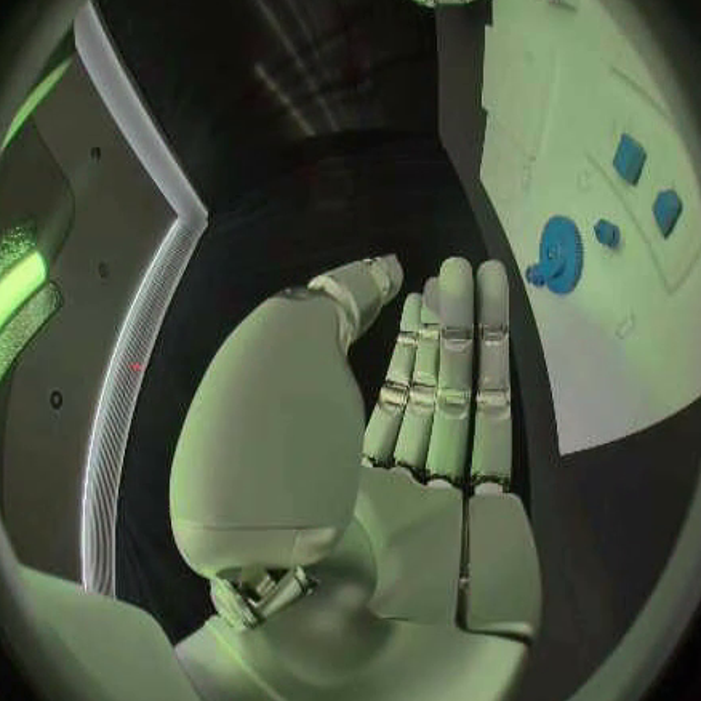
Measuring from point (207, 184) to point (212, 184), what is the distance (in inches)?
1.98

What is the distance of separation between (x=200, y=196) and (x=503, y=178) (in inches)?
87.51

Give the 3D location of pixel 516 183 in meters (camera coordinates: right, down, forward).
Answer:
(0.222, -0.175, 0.204)

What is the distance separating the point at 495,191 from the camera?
274 millimetres

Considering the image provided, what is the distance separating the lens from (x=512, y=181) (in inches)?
8.35

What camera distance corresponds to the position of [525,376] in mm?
257

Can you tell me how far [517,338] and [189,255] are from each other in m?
2.045

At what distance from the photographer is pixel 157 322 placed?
116.1cm

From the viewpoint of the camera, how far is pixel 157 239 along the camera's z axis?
49.20 inches

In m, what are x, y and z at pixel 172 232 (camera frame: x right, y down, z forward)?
(-1.495, -0.776, 1.336)

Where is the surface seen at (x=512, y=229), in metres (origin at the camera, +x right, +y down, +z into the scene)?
(0.238, -0.139, 0.245)

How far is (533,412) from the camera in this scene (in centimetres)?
23.2

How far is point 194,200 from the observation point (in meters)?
1.445

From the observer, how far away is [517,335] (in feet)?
0.917

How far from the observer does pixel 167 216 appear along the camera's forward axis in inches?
50.68
